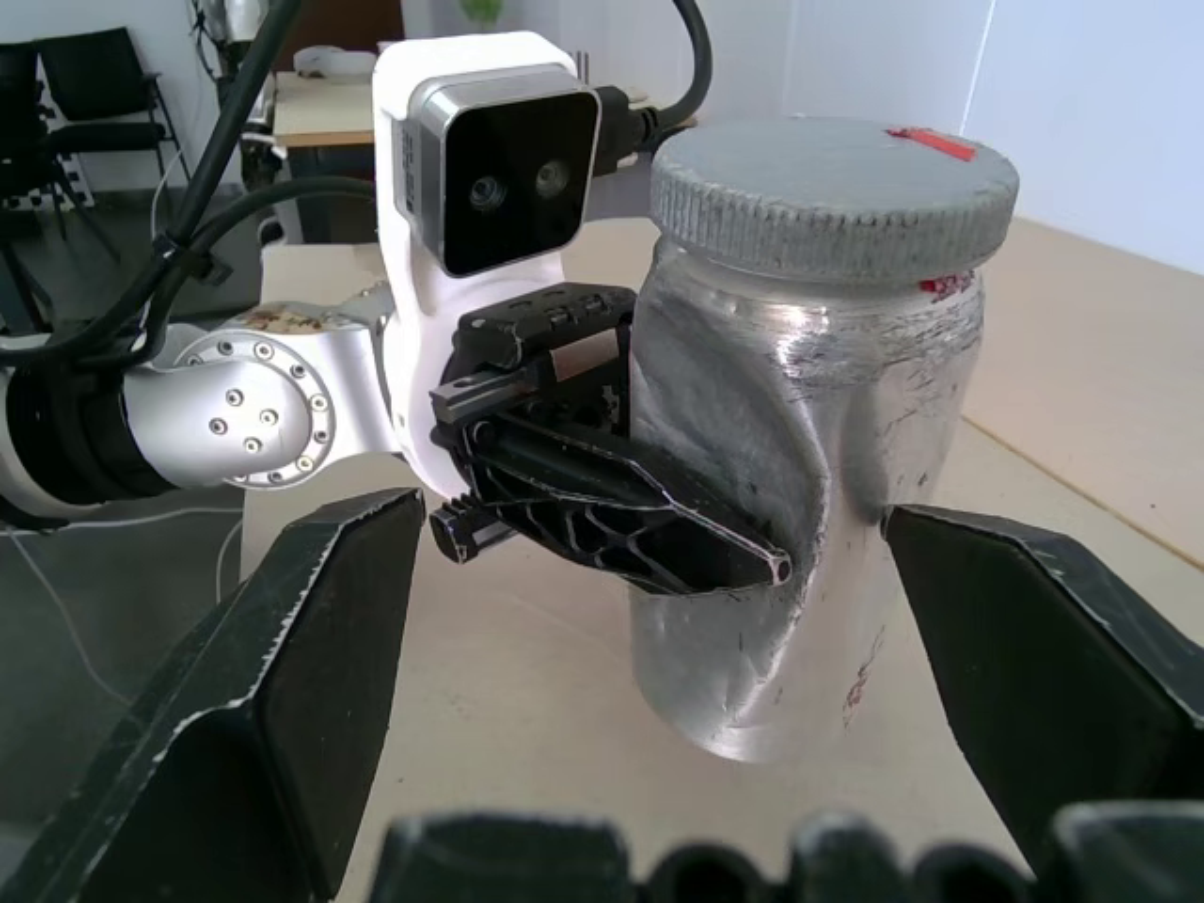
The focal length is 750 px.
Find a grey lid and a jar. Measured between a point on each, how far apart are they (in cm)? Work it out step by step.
Grey lid: pixel (809, 198), depth ≈ 9.2 cm
Jar: pixel (809, 328), depth ≈ 9.8 cm
Offset across the image ≈ 1.5 cm
Depth offset = 9.8 - 9.2 = 0.6 cm
Total distance = √(offset across the image² + depth offset²) = √(1.5² + 0.6²) = 1.6 cm
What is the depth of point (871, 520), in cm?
11.3
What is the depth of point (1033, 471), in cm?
37.2
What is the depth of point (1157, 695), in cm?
5.9
